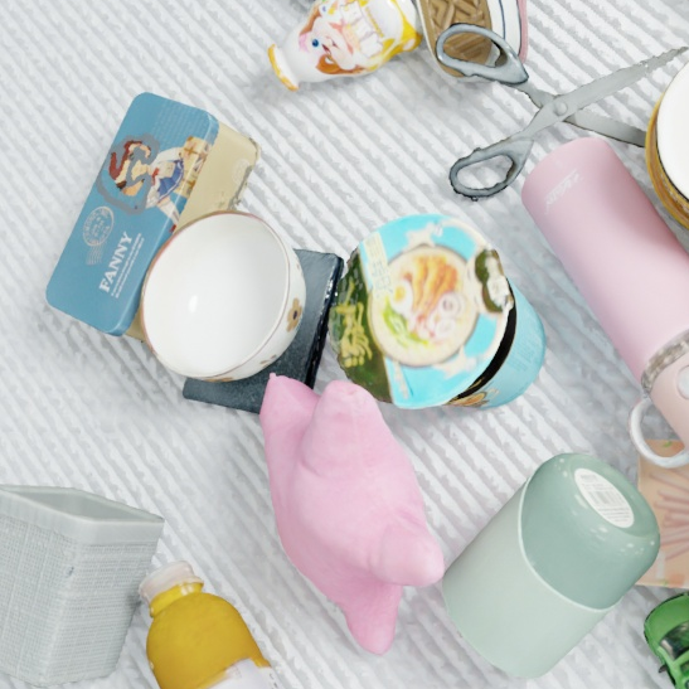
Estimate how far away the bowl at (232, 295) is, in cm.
76.5
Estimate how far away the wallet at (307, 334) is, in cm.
80.1
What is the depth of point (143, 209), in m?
0.79
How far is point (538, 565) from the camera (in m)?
0.61
